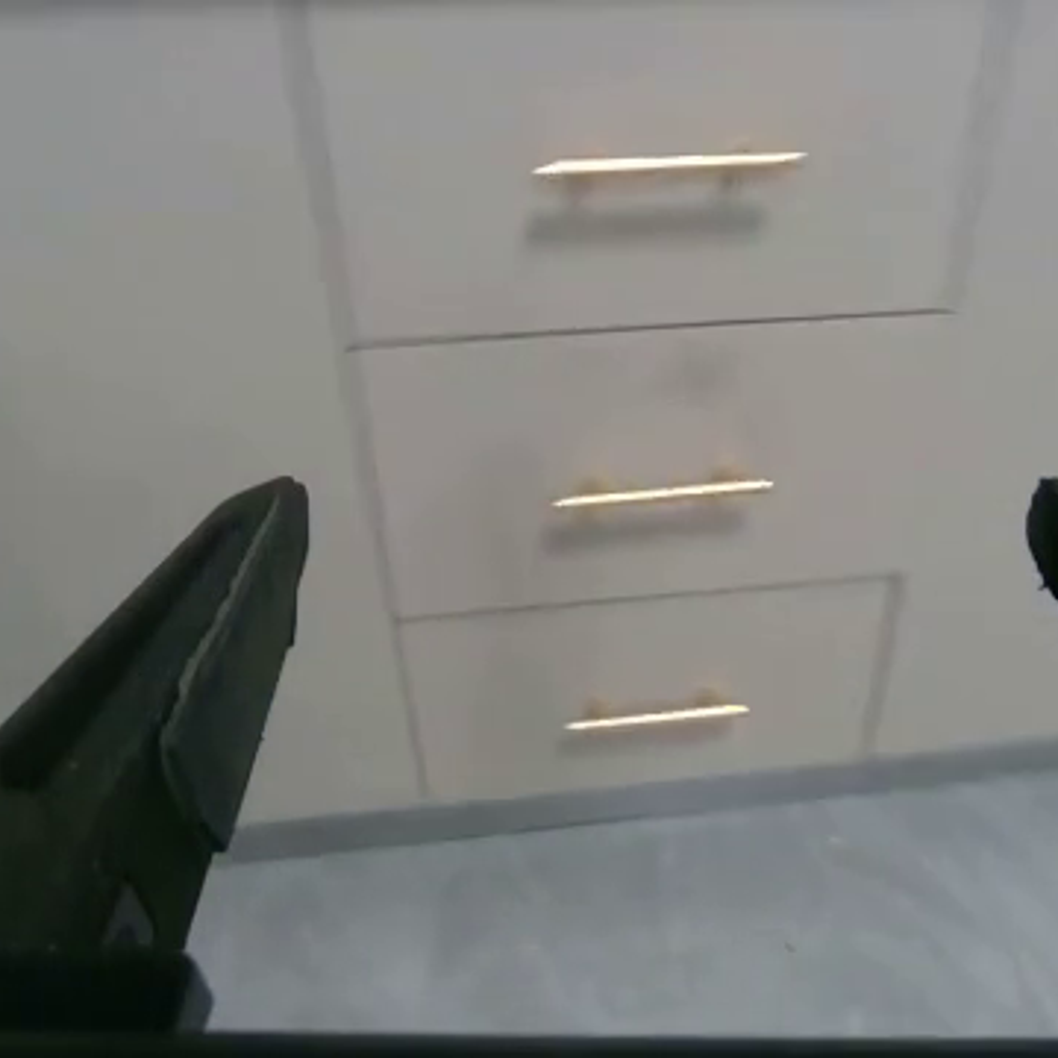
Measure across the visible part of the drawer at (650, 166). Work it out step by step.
Real span: about 37.3 cm
Edges: (336, 173), (959, 161)
Span in the image = sqrt((959 - 336)^2 + (173 - 161)^2) = 623 px
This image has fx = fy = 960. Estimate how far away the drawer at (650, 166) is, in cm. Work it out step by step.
Distance from the camera = focal length * real span / span in the image = 960 * 37.3 / 623 = 57.5 cm
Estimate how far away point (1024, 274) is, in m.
0.626
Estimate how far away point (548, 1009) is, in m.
0.778
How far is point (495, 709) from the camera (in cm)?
76.4
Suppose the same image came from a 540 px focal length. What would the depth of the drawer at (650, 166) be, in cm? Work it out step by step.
Distance from the camera = focal length * real span / span in the image = 540 * 37.3 / 623 = 32.3 cm
